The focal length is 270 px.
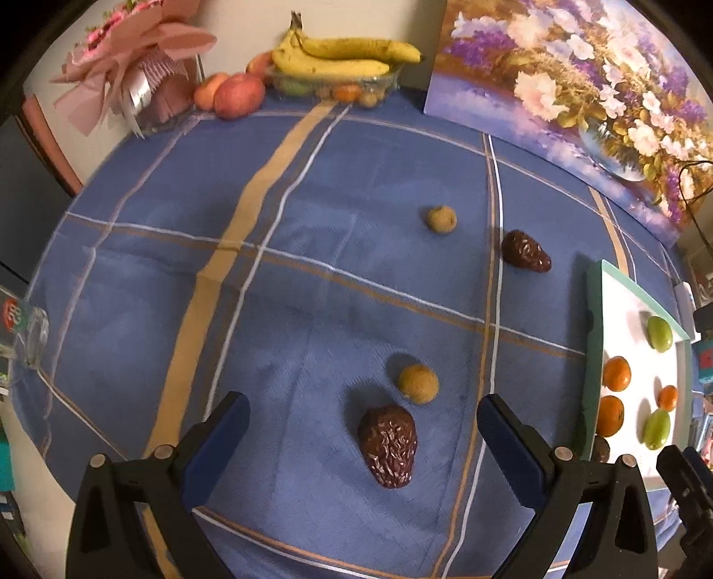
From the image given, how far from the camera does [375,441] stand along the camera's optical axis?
0.471ft

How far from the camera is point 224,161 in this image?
0.818ft

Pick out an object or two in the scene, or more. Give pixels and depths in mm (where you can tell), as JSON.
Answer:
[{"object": "wrinkled dark date", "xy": [388, 446], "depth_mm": 143}, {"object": "clear box", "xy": [316, 88]}, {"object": "small tan fruit", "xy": [417, 384], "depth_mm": 164}, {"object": "pink bouquet", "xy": [133, 67]}]

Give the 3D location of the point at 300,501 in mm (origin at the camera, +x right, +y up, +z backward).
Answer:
(-40, -126, -149)

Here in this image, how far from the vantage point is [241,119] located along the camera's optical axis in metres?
0.28

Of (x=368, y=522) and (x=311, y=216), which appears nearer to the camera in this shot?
(x=368, y=522)

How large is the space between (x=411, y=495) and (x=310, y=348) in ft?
0.41

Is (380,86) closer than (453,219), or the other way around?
(453,219)

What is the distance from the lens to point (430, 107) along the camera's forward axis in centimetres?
29.1

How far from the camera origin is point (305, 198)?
0.753 ft

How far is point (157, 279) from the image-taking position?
0.20 m

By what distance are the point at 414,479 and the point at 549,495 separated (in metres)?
0.13

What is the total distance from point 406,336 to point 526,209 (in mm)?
205

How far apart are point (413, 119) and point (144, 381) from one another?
418mm

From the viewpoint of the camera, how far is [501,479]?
6.22 inches

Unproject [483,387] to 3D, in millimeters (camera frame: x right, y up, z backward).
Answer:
(91, -55, -183)

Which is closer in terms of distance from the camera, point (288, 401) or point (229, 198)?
point (288, 401)

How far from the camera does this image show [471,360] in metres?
0.19
